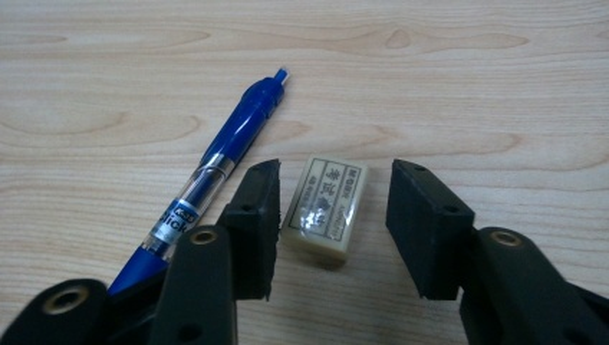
### Confirm or deny: the small white eraser at pixel 321,217 is wider than 1cm. Answer yes or no.
yes

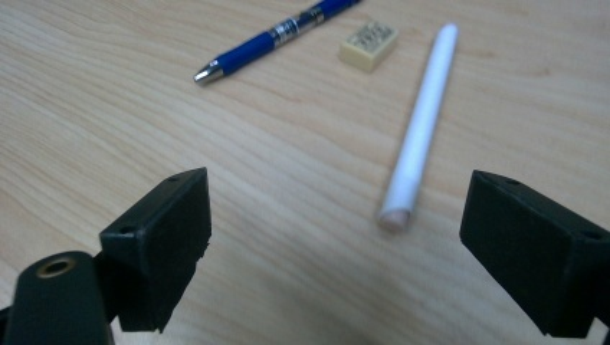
### Confirm or deny: the eraser at pixel 369,45 is wider than 1cm. Answer yes or no.
yes

